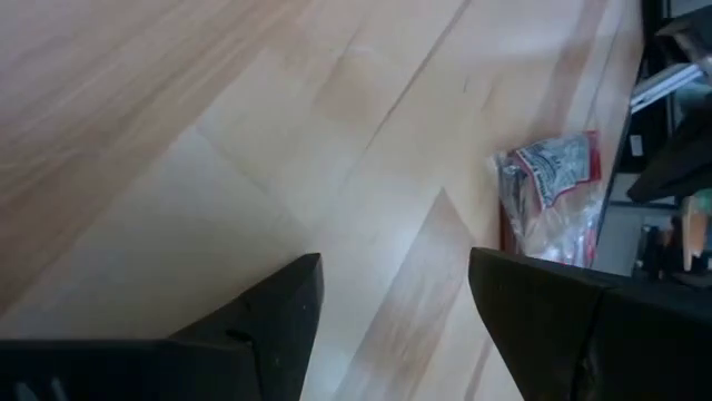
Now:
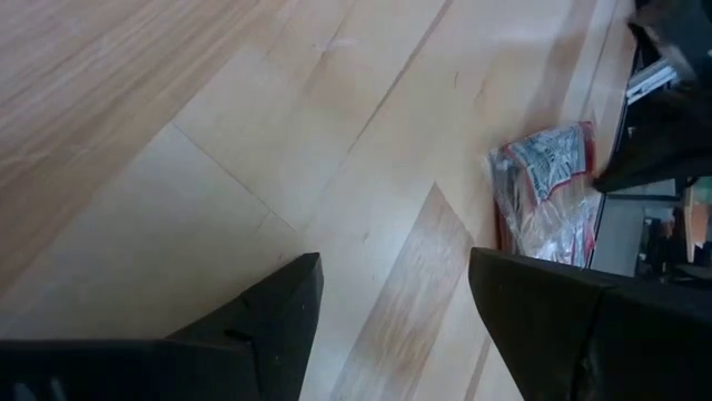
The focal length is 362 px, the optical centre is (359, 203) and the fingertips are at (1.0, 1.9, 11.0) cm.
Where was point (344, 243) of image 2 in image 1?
[353, 245]
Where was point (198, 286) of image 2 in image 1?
[207, 288]
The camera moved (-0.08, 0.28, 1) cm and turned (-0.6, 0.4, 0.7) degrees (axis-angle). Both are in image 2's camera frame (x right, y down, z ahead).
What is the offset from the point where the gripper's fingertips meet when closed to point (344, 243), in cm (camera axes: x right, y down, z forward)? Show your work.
Same point in image 1: (353, 245)
Lens distortion: small
With the camera's turn undone = (353, 245) rotated by (0.6, -0.4, -0.7) degrees = (351, 241)
Shift in x = 351 - 344 = 7 px, too small to triangulate
Estimated depth ≈ 12.0 cm
Right of the camera = (x - centre x) · depth / focal length = (344 - 359) · 12.0 / 362 = -0.5 cm
Down from the camera = (y - centre y) · depth / focal length = (243 - 203) · 12.0 / 362 = 1.3 cm
From the fingertips = (right, down, depth) - fingertips = (-0.5, 1.3, 12.0) - (1.0, 1.9, 11.0) = (-1.5, -0.6, 1.0) cm
Between the fingers? maybe
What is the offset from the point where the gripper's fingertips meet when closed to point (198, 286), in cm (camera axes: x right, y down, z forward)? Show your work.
Same point in image 1: (207, 288)
Lens distortion: small, but the shift is too small to rely on once the turn is undone
Estimated depth ≈ 9.1 cm
Right of the camera = (x - centre x) · depth / focal length = (198 - 359) · 9.1 / 362 = -4.0 cm
Down from the camera = (y - centre y) · depth / focal length = (286 - 203) · 9.1 / 362 = 2.1 cm
From the fingertips = (right, down, depth) - fingertips = (-4.0, 2.1, 9.1) - (1.0, 1.9, 11.0) = (-5.0, 0.2, -1.9) cm
Between the fingers? no
